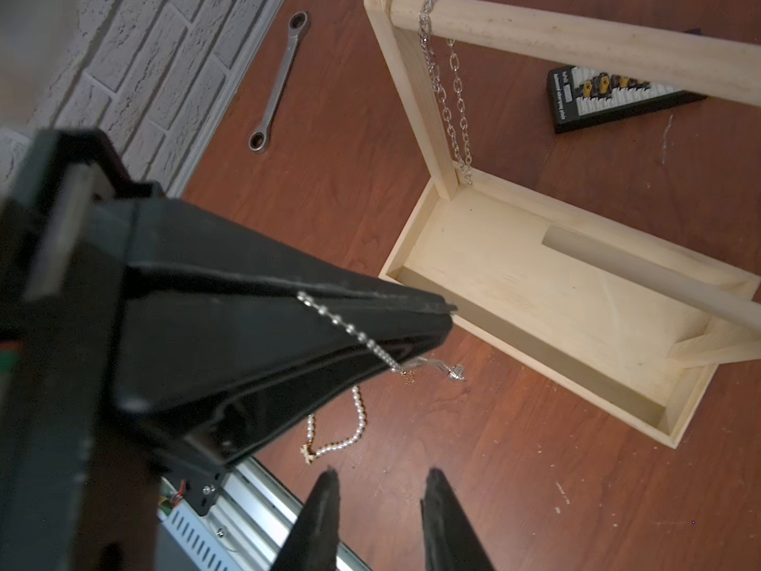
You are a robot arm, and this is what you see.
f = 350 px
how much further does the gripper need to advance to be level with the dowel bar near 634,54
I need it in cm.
11.9

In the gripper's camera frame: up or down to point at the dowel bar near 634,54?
up

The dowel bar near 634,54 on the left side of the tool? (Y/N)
N

